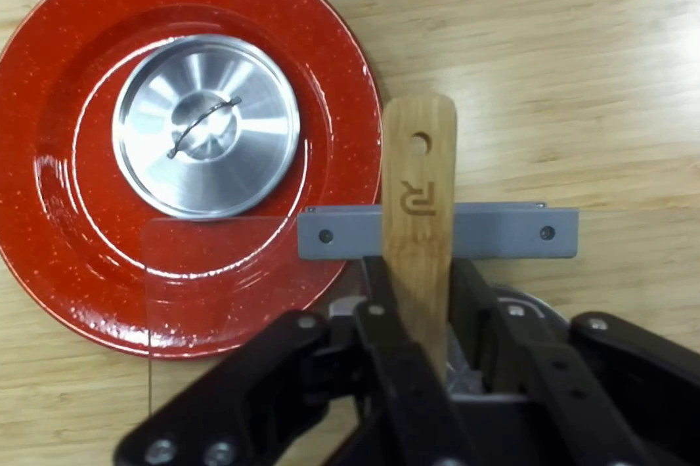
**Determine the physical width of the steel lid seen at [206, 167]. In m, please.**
0.120 m

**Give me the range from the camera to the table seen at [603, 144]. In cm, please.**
29.3 cm

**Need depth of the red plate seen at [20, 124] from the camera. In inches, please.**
12.0 in

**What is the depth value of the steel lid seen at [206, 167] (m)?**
0.305 m

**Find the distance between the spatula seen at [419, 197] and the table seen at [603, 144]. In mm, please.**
195 mm

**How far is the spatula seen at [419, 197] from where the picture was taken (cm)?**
15.9 cm

